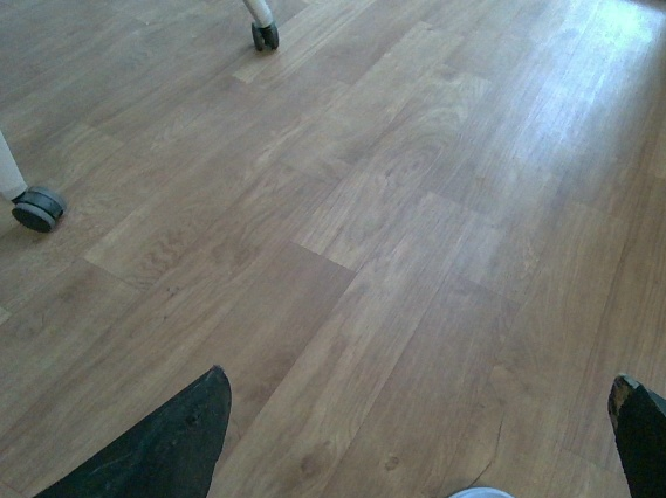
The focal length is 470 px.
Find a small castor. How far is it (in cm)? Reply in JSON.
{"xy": [263, 35], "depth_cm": 88.0}
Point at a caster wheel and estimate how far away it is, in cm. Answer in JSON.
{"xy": [40, 207], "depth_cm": 63.5}
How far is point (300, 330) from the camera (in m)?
0.600
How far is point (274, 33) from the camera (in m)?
0.888
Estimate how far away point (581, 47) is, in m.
1.051
